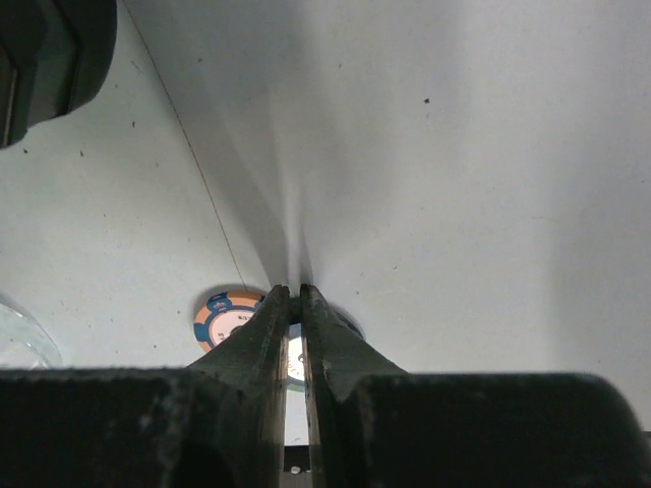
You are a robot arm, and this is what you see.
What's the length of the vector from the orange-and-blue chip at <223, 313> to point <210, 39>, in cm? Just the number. 9.1
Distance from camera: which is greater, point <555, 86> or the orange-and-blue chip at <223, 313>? orange-and-blue chip at <223, 313>
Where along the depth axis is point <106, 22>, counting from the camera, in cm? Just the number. 8.6
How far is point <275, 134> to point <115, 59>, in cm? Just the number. 4.6
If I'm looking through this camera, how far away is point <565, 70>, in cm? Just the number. 10.5
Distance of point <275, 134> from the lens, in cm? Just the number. 11.9
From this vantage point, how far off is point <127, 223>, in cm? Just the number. 14.1
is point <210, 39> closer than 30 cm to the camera Yes.
